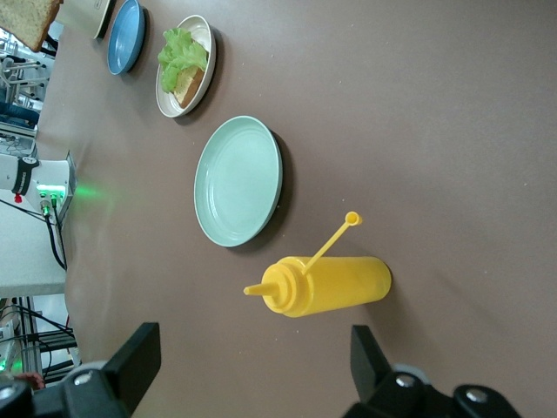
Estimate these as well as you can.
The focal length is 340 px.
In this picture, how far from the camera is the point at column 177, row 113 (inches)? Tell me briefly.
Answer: It's 26.2 in away.
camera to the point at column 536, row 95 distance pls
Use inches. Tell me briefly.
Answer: Estimated at 11.1 in.
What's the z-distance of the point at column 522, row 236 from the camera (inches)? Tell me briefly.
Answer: Somewhere near 10.9 in.
